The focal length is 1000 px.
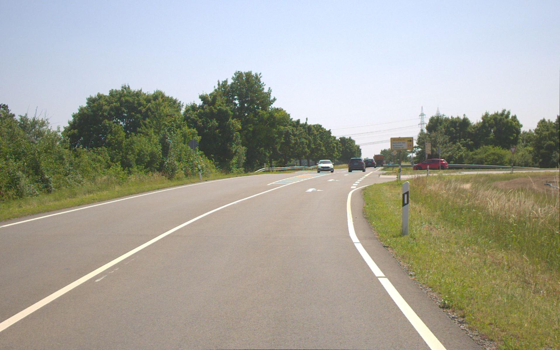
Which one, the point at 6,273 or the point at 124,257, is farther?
the point at 124,257

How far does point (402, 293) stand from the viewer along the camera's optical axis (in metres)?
11.4

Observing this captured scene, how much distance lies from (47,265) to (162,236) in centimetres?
524

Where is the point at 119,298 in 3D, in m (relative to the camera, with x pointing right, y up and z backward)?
(-1.72, -1.37, -10.82)

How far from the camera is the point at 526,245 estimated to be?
53.2 feet

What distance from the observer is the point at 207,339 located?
8.35 meters

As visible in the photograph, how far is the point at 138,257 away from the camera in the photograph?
15.0 m

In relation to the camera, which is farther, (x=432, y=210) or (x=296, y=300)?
(x=432, y=210)

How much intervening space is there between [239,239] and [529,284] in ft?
23.3

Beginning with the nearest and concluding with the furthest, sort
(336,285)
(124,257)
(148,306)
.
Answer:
(148,306) → (336,285) → (124,257)

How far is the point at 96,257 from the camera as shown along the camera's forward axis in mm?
15005

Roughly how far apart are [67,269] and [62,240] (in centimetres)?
455

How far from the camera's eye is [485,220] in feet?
71.2

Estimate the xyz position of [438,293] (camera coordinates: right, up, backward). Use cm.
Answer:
(185, -140, -1150)

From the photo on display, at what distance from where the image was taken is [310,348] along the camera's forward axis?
7980 millimetres

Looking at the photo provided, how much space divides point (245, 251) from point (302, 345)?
8065 mm

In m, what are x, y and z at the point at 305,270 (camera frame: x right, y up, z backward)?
(0.37, -1.33, -13.50)

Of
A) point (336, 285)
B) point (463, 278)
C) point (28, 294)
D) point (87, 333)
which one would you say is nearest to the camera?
point (87, 333)

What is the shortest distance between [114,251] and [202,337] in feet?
25.7

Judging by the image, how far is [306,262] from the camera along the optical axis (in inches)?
580

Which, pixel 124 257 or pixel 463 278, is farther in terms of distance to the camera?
pixel 124 257

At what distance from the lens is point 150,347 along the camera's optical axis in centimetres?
806

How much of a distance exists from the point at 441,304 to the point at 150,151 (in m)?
56.7
